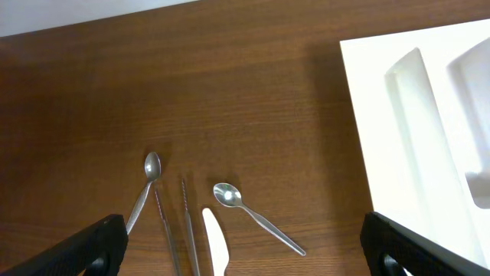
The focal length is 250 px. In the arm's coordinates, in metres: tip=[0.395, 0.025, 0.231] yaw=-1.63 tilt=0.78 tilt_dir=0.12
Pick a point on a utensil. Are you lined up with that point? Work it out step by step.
Utensil: pixel (227, 194)
Spot straight below the gripper: (276, 221)
Error right in the picture ≈ -0.065 m
Error up in the picture ≈ 0.034 m
Picture right, in the arm's axes = (cos(yaw), sin(yaw)) = (cos(-1.63), sin(-1.63)) = (-0.059, -0.998)
Picture up, in the arm's axes = (-sin(yaw), cos(yaw)) = (0.998, -0.059)
Move = error right × picture right + error up × picture up = -0.065 × (-0.059, -0.998) + 0.034 × (0.998, -0.059) = (0.038, 0.063) m
New position = tip + move = (0.395, 0.025) + (0.038, 0.063) = (0.433, 0.088) m
Distance to move = √(0.038² + 0.063²) = 0.074 m
Lined up (within 0.02 m)? 0.074 ≥ 0.02, so no
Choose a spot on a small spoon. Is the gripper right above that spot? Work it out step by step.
Small spoon: pixel (151, 161)
Spot straight below the gripper: (276, 221)
Error right in the picture ≈ -0.174 m
Error up in the picture ≈ 0.079 m
Picture right, in the arm's axes = (cos(yaw), sin(yaw)) = (cos(-1.63), sin(-1.63)) = (-0.059, -0.998)
Picture up, in the arm's axes = (-sin(yaw), cos(yaw)) = (0.998, -0.059)
Move = error right × picture right + error up × picture up = -0.174 × (-0.059, -0.998) + 0.079 × (0.998, -0.059) = (0.089, 0.169) m
New position = tip + move = (0.395, 0.025) + (0.089, 0.169) = (0.484, 0.194) m
Distance to move = √(0.089² + 0.169²) = 0.191 m
Lined up (within 0.02 m)? 0.191 ≥ 0.02, so no
